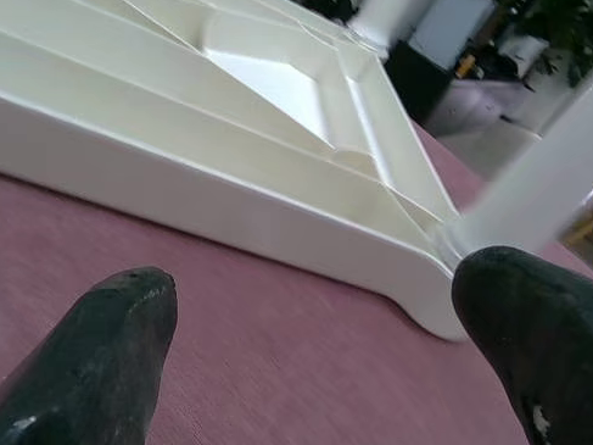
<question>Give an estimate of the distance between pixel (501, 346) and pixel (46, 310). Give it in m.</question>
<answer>0.131 m.</answer>
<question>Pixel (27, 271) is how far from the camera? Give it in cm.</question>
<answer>15.6 cm.</answer>
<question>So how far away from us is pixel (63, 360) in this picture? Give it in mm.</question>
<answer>61 mm.</answer>
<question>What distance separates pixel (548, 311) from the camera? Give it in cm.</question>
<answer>7.3 cm.</answer>
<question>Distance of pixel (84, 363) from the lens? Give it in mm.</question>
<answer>61 mm.</answer>
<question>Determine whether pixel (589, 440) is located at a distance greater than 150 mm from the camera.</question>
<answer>Nope.</answer>
